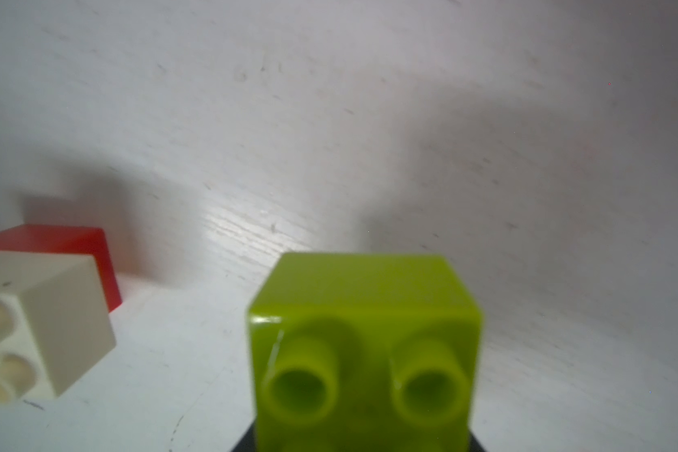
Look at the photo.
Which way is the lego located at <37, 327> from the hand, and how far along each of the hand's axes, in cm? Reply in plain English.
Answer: The end effector reaches the lego located at <37, 327> with its fingertips after moving 8.3 centimetres to the left, 3.0 centimetres up and 1.3 centimetres back.
